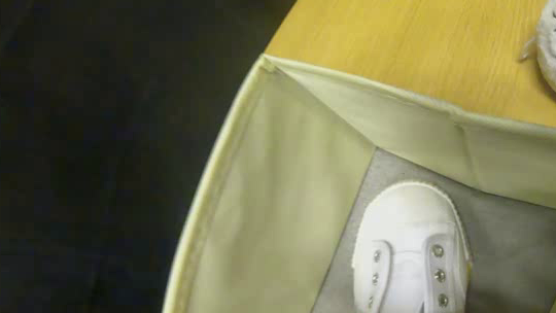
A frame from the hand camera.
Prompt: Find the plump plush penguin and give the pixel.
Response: not visible

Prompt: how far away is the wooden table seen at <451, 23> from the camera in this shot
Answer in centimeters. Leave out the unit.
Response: 30.3

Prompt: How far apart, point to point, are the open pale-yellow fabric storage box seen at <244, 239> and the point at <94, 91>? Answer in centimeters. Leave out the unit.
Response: 63.8

